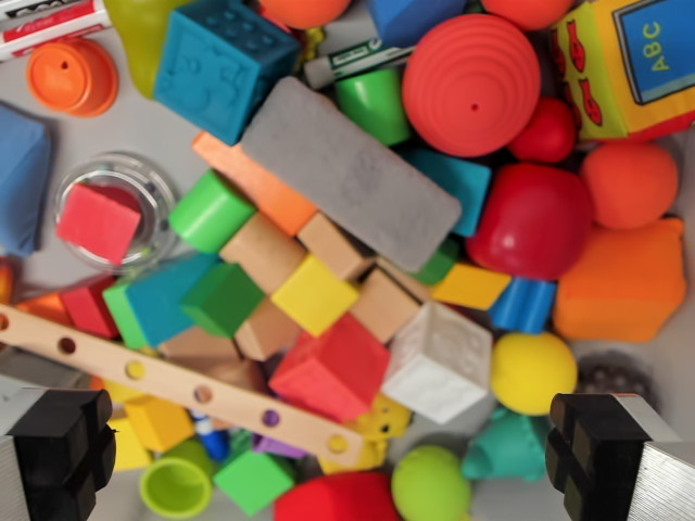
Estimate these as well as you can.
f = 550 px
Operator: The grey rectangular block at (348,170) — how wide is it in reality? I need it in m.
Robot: Looks like 0.051 metres.
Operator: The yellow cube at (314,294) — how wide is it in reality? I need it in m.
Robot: Looks like 0.043 metres.
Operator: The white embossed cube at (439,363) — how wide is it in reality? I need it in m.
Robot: Looks like 0.081 metres.
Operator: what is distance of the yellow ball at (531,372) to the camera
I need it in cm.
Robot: Its depth is about 38.7 centimetres.
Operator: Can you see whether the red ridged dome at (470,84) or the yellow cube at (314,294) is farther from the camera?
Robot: The yellow cube is more distant.
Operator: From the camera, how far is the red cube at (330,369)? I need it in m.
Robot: Looks like 0.362 metres.
